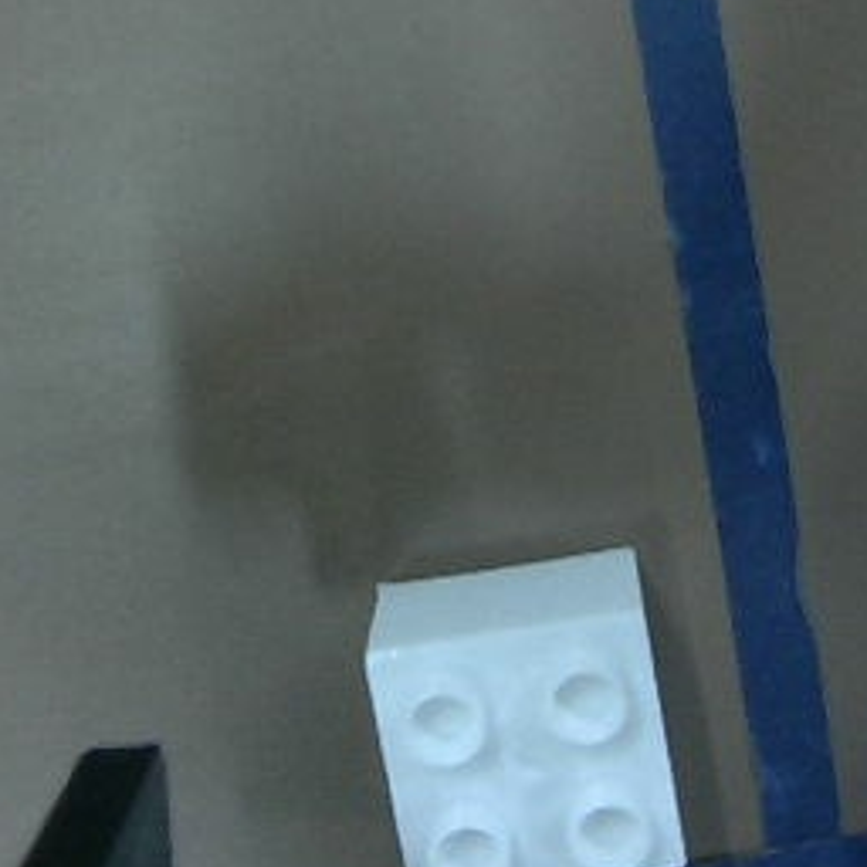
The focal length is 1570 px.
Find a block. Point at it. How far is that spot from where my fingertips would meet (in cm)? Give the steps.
Where the fingertips would meet: pixel (635, 772), depth ≈ 16.0 cm
Block: pixel (533, 726), depth ≈ 17.7 cm
Ahead = object depth - fingertip depth = 17.7 - 16.0 = 1.7 cm
Right of the fingertips ≈ -1.0 cm
Down from the fingertips ≈ 0.1 cm
Distance = √(ahead² + right² + down²) = √(1.7² + (-1.0)² + 0.1²) = 2.0 cm
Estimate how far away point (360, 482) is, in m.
0.193
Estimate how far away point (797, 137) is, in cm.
18.5
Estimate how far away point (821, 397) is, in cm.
19.0
